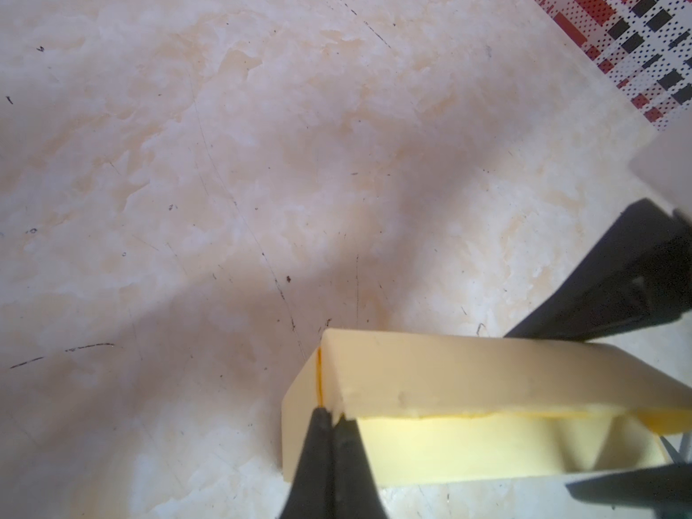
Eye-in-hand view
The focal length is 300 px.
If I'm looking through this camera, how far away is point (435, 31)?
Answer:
37.7 centimetres
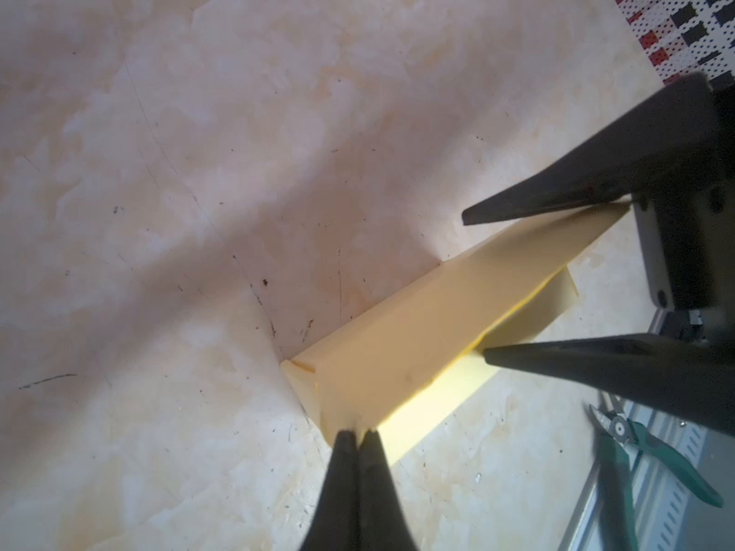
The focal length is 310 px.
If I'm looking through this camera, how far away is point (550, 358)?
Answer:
12.1 centimetres
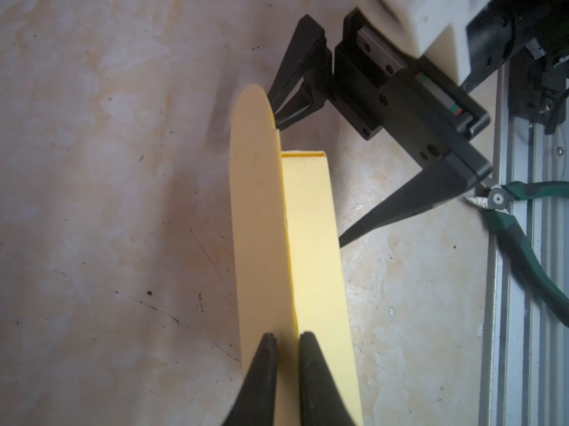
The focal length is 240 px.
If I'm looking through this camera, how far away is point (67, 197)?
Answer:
20.4 centimetres
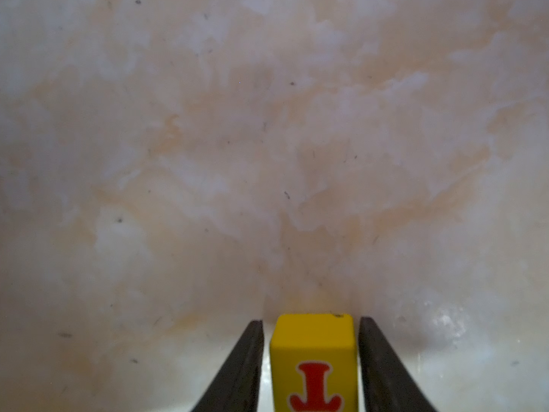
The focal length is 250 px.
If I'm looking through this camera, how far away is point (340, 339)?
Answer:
8.8 centimetres
